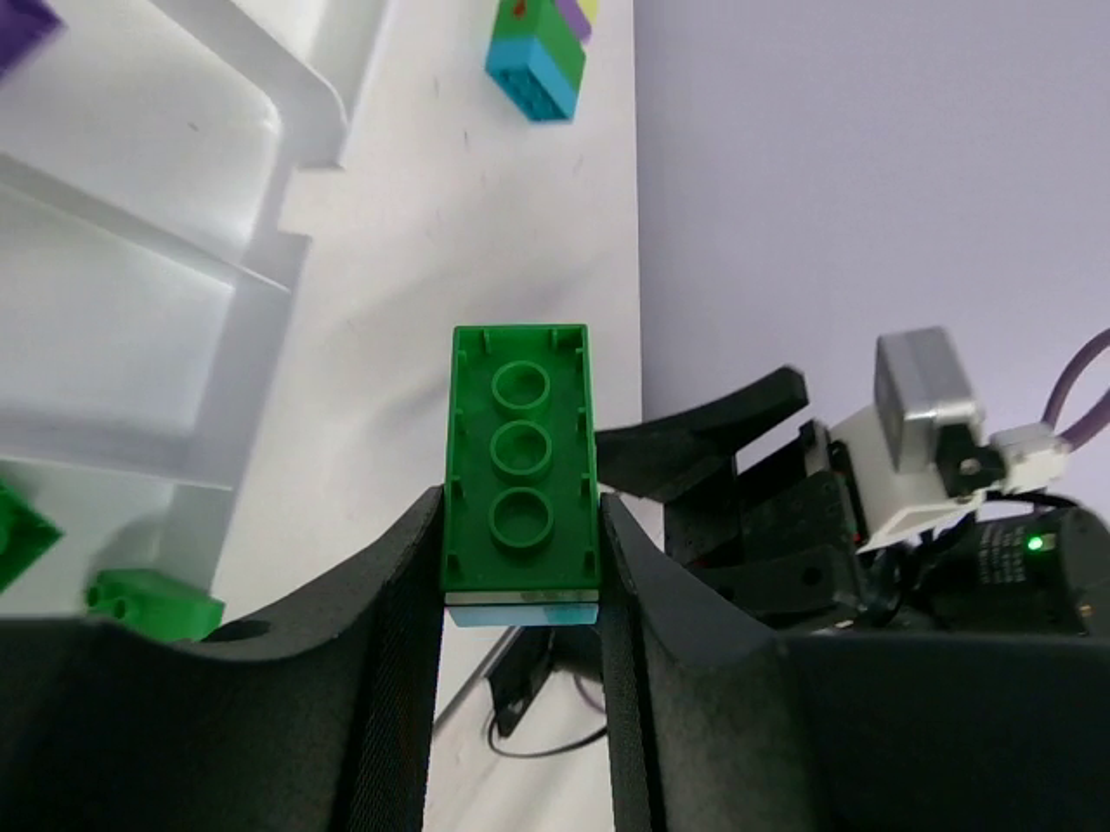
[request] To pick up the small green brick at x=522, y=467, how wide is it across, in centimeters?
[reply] about 3.0 centimeters
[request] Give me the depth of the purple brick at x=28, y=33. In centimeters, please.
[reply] about 18.5 centimeters
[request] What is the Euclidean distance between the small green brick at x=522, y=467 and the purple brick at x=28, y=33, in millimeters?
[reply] about 185 millimeters
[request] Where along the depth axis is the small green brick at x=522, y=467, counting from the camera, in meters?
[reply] about 0.143 meters
